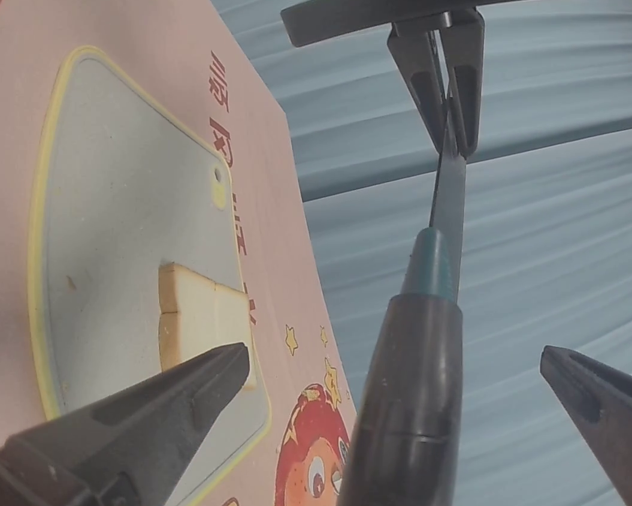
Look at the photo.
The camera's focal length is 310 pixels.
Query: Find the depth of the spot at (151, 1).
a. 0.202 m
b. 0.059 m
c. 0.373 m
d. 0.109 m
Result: a
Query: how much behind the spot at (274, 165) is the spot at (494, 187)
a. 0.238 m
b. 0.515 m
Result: b
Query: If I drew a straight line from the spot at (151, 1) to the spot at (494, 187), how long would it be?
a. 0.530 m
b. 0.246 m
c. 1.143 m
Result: c
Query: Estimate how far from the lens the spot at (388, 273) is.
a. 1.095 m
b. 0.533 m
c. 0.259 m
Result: a
